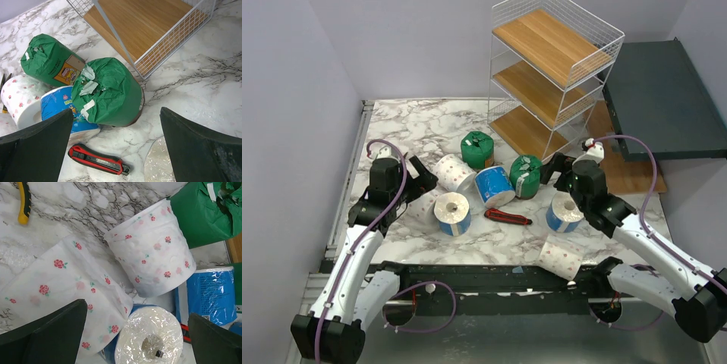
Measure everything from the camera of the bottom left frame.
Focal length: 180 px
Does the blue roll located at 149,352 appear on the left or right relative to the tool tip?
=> right
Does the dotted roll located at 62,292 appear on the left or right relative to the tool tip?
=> left
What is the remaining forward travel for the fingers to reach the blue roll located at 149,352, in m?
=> Approx. 0.013 meters.
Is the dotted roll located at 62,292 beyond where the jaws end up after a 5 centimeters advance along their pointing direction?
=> no
